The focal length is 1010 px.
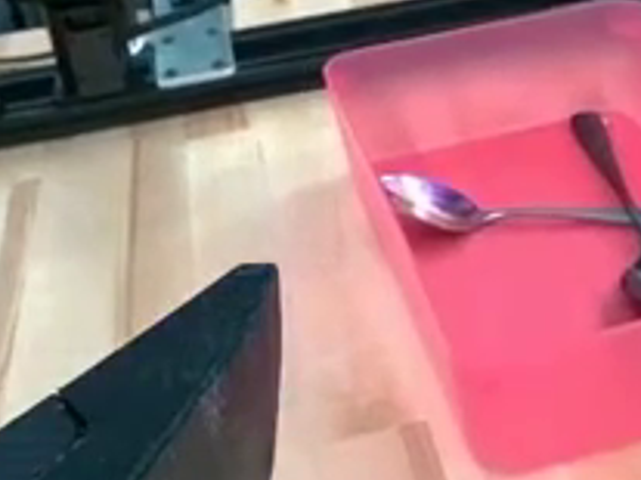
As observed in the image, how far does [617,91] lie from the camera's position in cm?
58.1

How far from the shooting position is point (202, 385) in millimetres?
79

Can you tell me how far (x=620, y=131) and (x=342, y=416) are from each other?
25.7 cm

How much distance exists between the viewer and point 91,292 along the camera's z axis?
526 millimetres

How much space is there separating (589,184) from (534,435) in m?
0.203

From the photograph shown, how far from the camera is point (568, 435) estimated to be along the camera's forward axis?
378 millimetres

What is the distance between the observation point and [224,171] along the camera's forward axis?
0.603m

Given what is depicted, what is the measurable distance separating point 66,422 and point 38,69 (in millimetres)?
672

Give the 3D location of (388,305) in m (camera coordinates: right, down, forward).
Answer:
(0.034, 0.030, 0.484)

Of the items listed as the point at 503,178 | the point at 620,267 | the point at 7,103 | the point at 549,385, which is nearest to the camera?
the point at 549,385

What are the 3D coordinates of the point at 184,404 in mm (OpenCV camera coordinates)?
(-10, 12, 76)

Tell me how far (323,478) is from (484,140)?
0.833 ft

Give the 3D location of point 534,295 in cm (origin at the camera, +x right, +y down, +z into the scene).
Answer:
(10.1, 2.6, 47.3)

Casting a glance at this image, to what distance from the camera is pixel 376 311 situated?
482mm

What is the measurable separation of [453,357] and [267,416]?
0.900 feet

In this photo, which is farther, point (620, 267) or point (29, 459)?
point (620, 267)

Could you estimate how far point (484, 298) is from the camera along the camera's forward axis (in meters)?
0.478

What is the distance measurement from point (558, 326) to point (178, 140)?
0.939 ft

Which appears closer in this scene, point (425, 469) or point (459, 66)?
point (425, 469)

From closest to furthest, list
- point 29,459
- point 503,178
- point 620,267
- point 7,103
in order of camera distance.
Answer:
point 29,459, point 620,267, point 503,178, point 7,103

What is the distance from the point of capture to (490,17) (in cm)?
69.6

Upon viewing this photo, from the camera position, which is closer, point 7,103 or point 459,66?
point 459,66

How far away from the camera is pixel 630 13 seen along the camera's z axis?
1.834 feet
